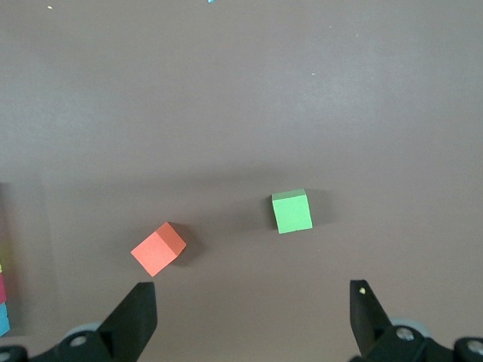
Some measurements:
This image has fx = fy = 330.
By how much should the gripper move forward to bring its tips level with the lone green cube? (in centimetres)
39.4 centimeters
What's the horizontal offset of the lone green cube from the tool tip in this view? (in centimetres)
Right 4.2 centimeters
